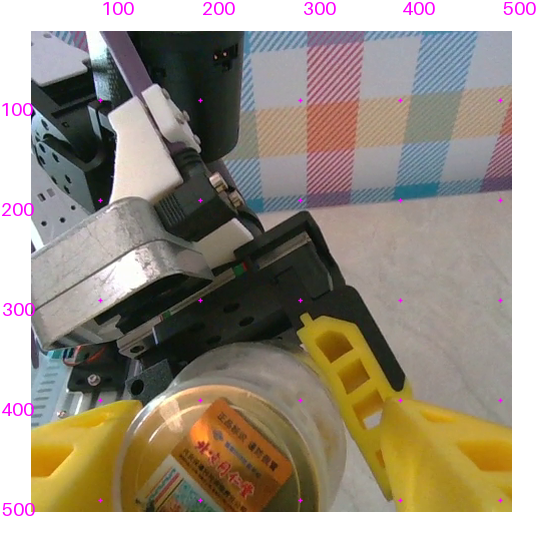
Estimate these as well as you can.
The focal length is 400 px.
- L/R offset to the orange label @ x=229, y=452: Left by 0.2in.
